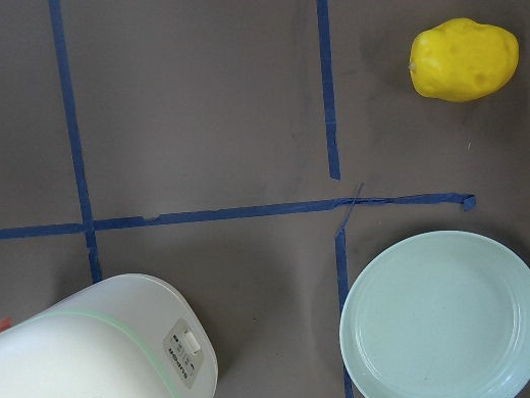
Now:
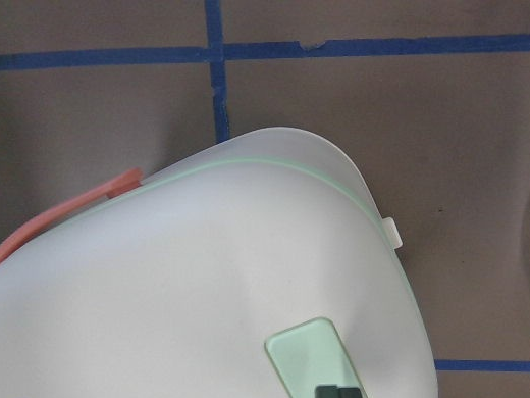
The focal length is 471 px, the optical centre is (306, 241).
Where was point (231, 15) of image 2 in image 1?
[97, 203]
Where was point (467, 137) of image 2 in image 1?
[261, 268]
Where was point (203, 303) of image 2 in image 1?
[28, 395]
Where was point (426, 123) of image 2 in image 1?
[233, 262]
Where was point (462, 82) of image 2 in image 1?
[251, 234]
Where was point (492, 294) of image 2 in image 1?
[302, 376]
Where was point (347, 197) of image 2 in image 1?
[115, 329]
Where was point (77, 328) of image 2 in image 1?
out of view
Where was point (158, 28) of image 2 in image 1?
[49, 213]
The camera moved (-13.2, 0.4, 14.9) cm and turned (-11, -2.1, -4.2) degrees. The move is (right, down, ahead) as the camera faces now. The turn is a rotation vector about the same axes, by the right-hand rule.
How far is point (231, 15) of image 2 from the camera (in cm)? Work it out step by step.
Same point in image 1: (97, 203)
Lens distortion: small
Without the rotation = (97, 203) rotated by (11, 2.1, 4.2) degrees = (117, 96)
Disparity in x = 117 - 231 = -114 px
Pixels from centre = 117 - 306 = -189 px
Depth = (focal length * move right - pixels from centre * move ahead) / disparity = (471 * (-13.2) - (-189) * 14.9) / (-114) = (-6217.2 - (-2816.1)) / (-114) = -3401.1 / (-114) = 29.8 cm
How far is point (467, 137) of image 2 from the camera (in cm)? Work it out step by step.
Same point in image 1: (261, 268)
Lens distortion: small
Without the rotation = (261, 268) rotated by (11, 2.1, 4.2) degrees = (280, 175)
Disparity in x = 280 - 467 = -187 px
Pixels from centre = 280 - 306 = -26 px
Depth = (focal length * move right - pixels from centre * move ahead) / disparity = (471 * (-13.2) - (-26) * 14.9) / (-187) = (-6217.2 - (-387.4)) / (-187) = -5829.8 / (-187) = 31.2 cm
